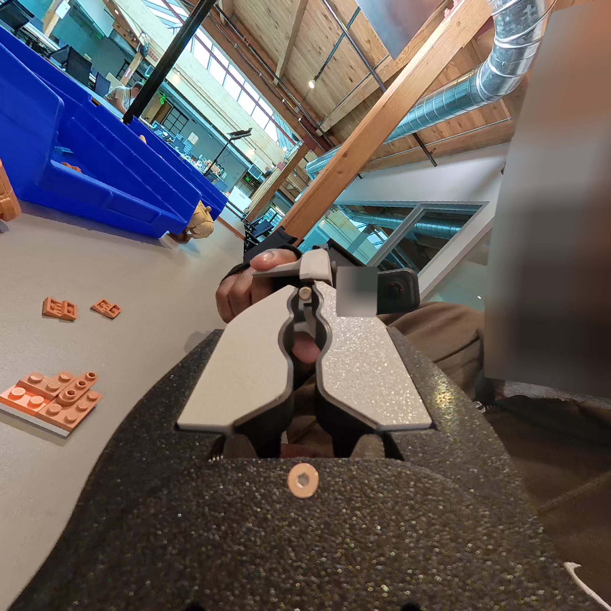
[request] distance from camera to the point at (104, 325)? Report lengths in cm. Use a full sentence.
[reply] The point at (104, 325) sits 19.7 cm from the camera.
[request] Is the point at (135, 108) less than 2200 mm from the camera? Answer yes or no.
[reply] yes
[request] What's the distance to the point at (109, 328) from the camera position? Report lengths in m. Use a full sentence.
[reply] The camera is separated from the point at (109, 328) by 0.198 m.
